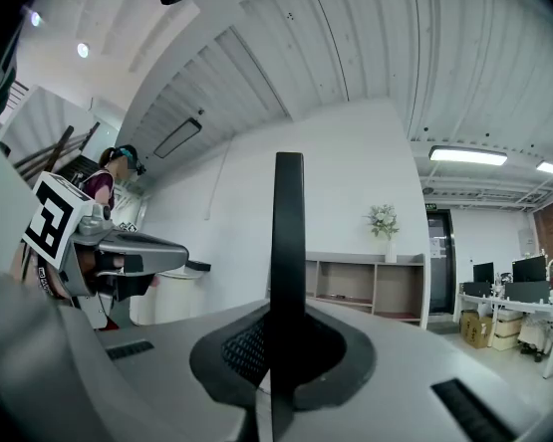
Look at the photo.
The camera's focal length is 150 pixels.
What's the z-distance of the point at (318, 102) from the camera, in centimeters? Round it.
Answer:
Somewhere near 147cm.
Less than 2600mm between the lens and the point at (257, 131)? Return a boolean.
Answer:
True
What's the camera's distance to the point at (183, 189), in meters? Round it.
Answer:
It's roughly 2.39m from the lens.
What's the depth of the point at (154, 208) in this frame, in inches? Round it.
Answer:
It's roughly 117in from the lens.
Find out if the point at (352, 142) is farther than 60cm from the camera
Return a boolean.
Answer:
True
